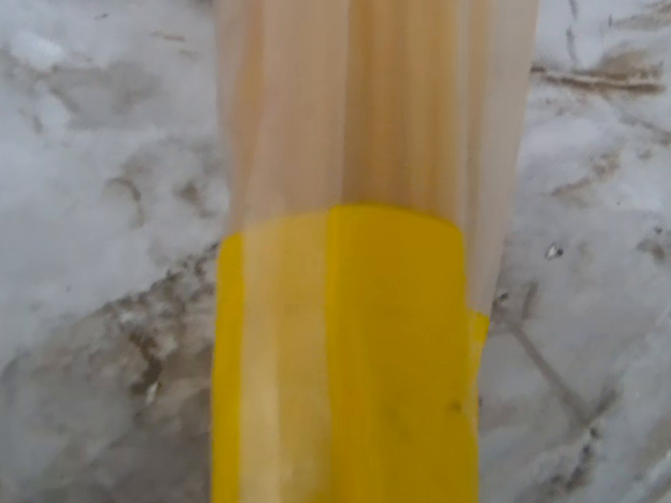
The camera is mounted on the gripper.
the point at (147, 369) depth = 12.3 cm
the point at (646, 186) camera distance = 14.4 cm
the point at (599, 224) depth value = 14.0 cm
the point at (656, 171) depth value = 14.5 cm
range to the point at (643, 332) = 13.6 cm
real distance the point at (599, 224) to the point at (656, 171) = 2.2 cm
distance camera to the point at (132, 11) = 13.7 cm
